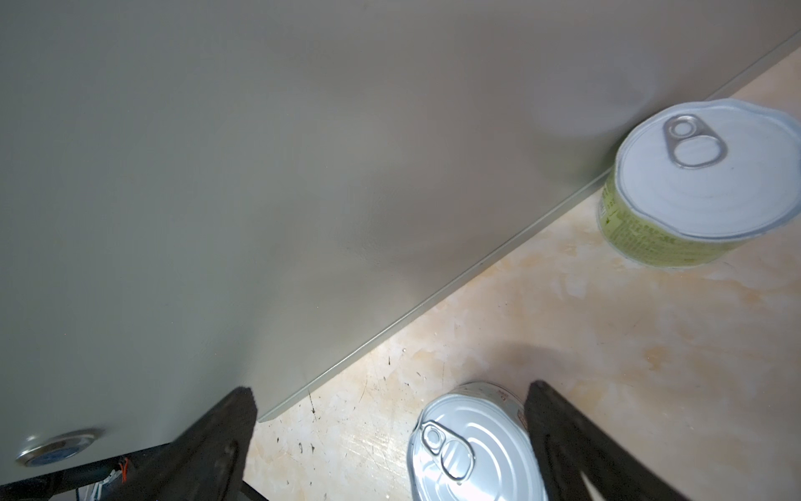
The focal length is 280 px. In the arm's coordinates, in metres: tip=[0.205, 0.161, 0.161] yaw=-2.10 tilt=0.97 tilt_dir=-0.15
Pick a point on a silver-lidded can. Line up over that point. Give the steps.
Silver-lidded can: at (472, 447)
Spot straight below the gripper: (478, 378)
Error right in the image ≈ 0.005 m, after correcting for the viewing angle (in raw pixels, the point is left of the landing spot)
Error up in the image ≈ -0.031 m
Image right, in the arm's axes = (cos(yaw), sin(yaw)) = (cos(-2.10), sin(-2.10)) = (-0.505, -0.863)
Image up, in the arm's axes = (-sin(yaw), cos(yaw)) = (0.863, -0.505)
Move = error right × image right + error up × image up = 0.005 × (-0.505, -0.863) + (-0.031) × (0.863, -0.505) = (-0.029, 0.011) m
Goal = tip + move = (0.205, 0.161) + (-0.029, 0.011) = (0.176, 0.172) m
Length of the move = √((-0.029)² + 0.011²) = 0.031 m
Already lined up (within 0.02 m)? 0.031 ≥ 0.02, so no
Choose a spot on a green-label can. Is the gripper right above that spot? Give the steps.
Green-label can: at (693, 182)
Spot straight below the gripper: (478, 378)
Error right in the image ≈ 0.134 m
Error up in the image ≈ 0.090 m
Image right, in the arm's axes = (cos(yaw), sin(yaw)) = (cos(-2.10), sin(-2.10)) = (-0.505, -0.863)
Image up, in the arm's axes = (-sin(yaw), cos(yaw)) = (0.863, -0.505)
Move = error right × image right + error up × image up = 0.134 × (-0.505, -0.863) + 0.090 × (0.863, -0.505) = (0.010, -0.161) m
Goal = tip + move = (0.205, 0.161) + (0.010, -0.161) = (0.215, 0.000) m
Length of the move = √(0.010² + (-0.161)²) = 0.161 m
Lined up (within 0.02 m)? 0.161 ≥ 0.02, so no
